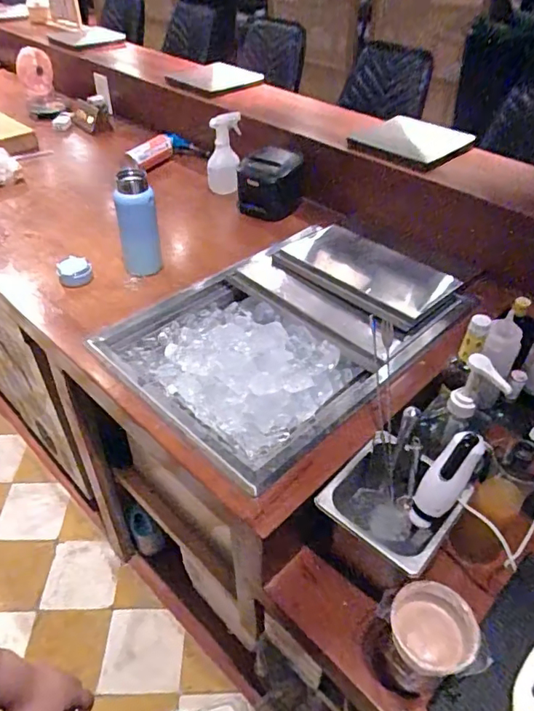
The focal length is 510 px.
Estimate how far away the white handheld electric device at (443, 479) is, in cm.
68.4
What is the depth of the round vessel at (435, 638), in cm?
64.3
